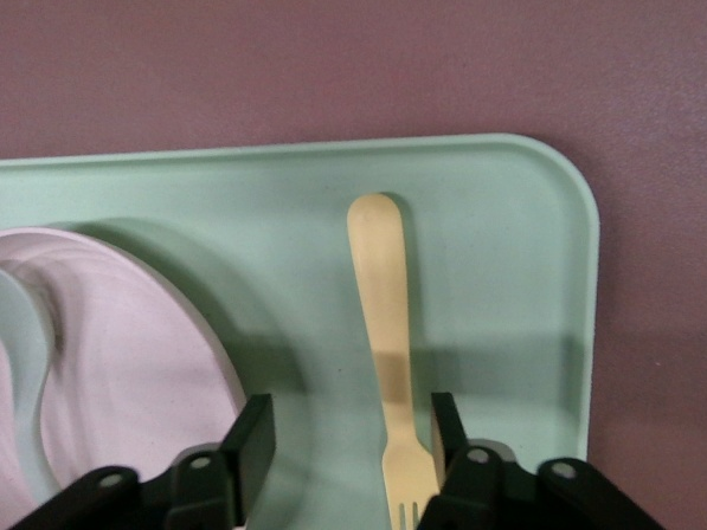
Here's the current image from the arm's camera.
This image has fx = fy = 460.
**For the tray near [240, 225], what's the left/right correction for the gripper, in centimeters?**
left: 5.1 cm

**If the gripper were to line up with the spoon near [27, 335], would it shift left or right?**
left

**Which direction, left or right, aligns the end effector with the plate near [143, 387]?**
left

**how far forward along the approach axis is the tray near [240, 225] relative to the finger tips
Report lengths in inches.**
1.9 in

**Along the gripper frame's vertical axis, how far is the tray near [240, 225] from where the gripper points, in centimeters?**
up: 6.5 cm

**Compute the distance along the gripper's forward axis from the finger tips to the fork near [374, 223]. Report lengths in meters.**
0.022 m

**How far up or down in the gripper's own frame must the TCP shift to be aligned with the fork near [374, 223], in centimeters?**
up: 6.7 cm

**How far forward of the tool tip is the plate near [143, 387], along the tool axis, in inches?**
2.6 in

